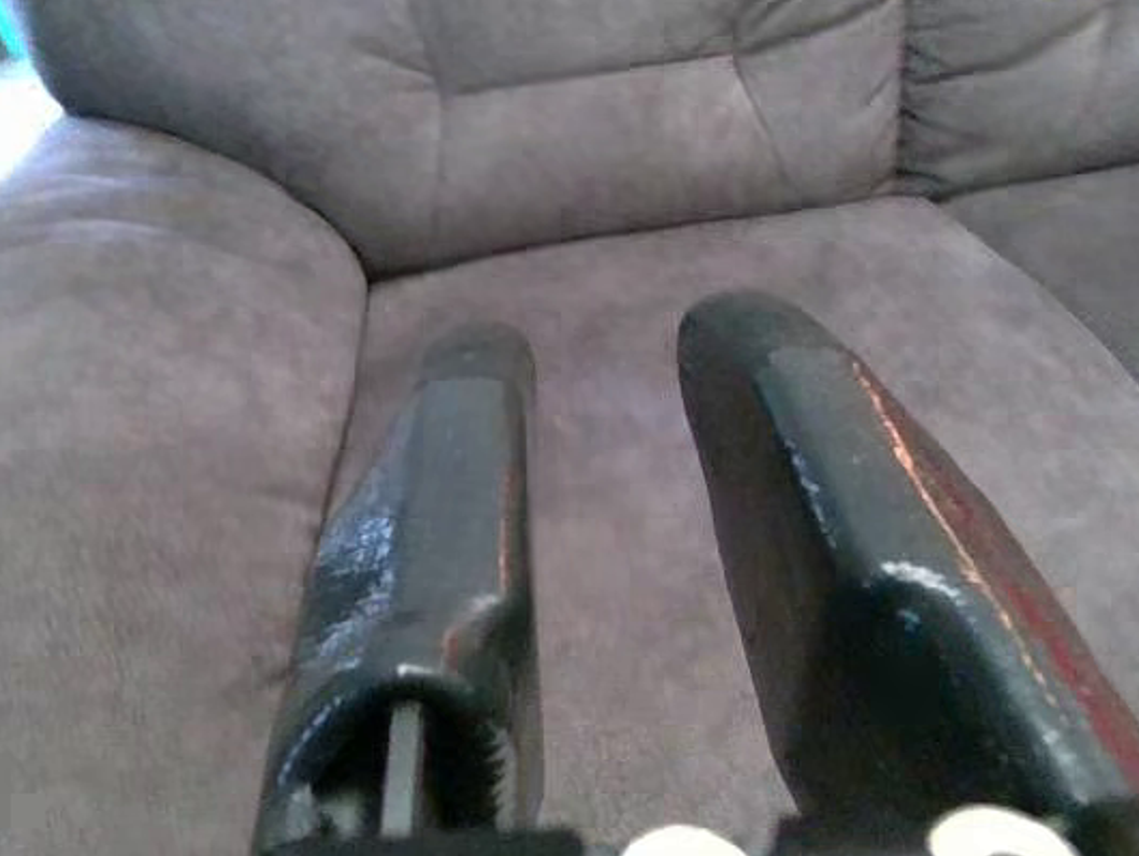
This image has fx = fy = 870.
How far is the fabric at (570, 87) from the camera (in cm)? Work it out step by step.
Real size ≈ 63.7 cm
Endpoints: (52, 87), (897, 87)
Size in the image = 897 − 52 = 845 px
Depth = focal length × real size / size in the image = 870 × 63.7 / 845 = 65.6 cm
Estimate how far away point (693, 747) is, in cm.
36.6
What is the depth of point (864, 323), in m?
0.54
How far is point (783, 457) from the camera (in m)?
0.07
